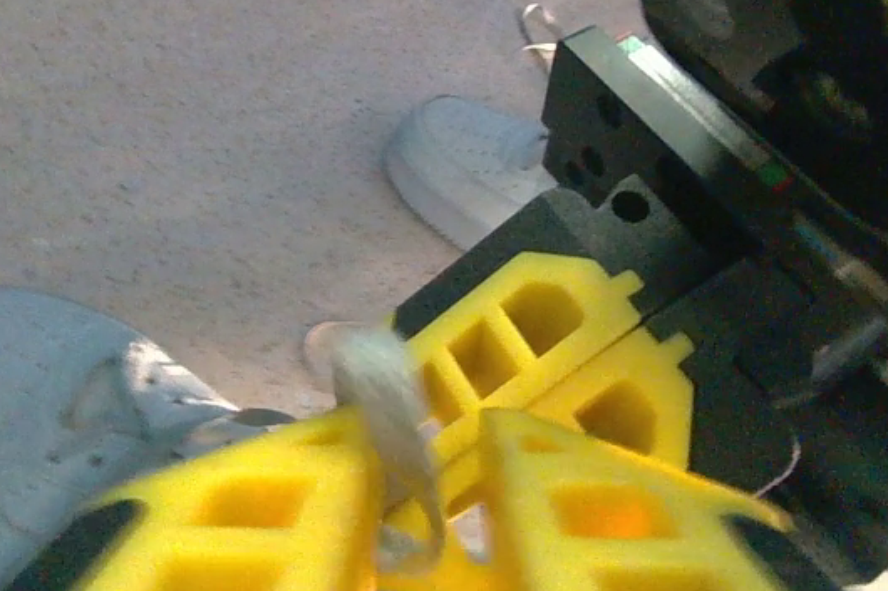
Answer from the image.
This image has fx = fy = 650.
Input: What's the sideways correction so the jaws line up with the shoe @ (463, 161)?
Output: 0.016 metres right
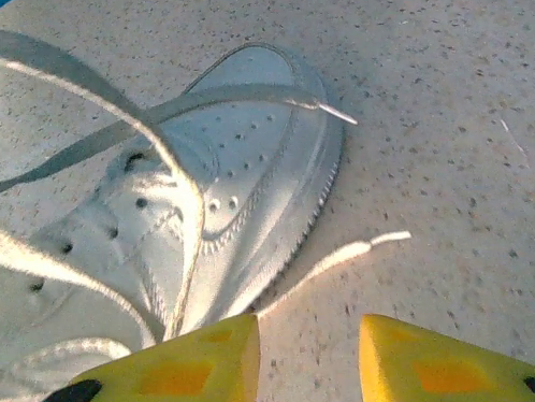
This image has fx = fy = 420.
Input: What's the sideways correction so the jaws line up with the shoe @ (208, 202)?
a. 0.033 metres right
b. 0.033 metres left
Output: b.
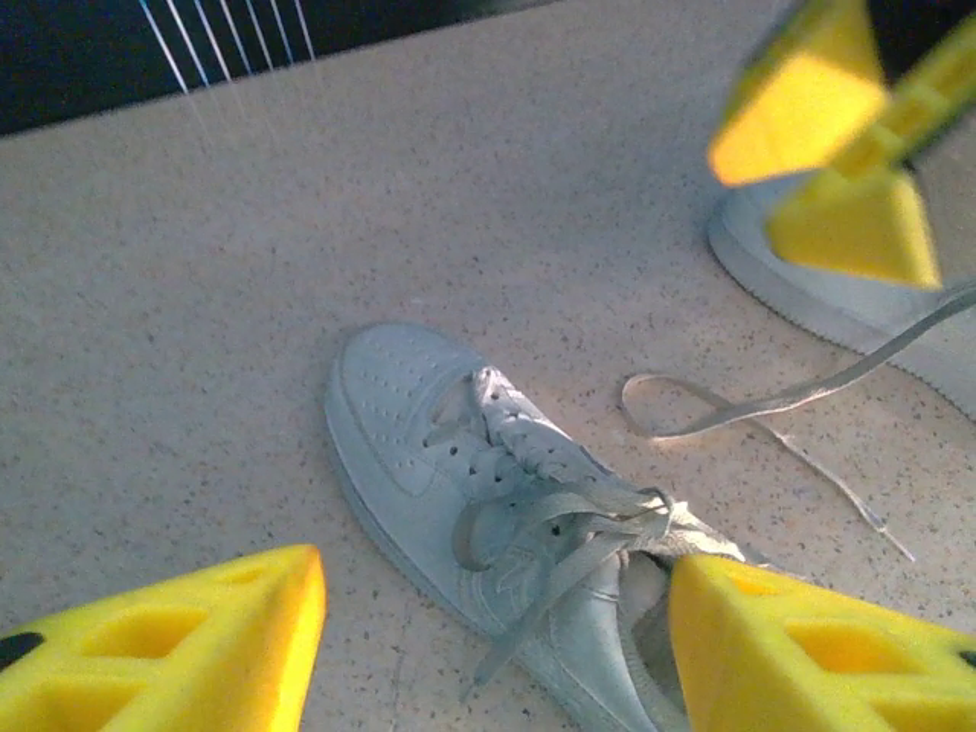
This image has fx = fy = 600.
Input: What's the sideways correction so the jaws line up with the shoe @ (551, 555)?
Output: 0.019 metres right
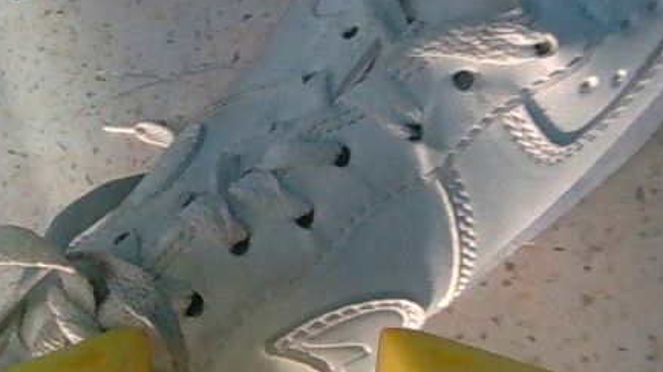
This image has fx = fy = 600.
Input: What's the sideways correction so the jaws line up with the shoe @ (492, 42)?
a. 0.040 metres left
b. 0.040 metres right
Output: b.
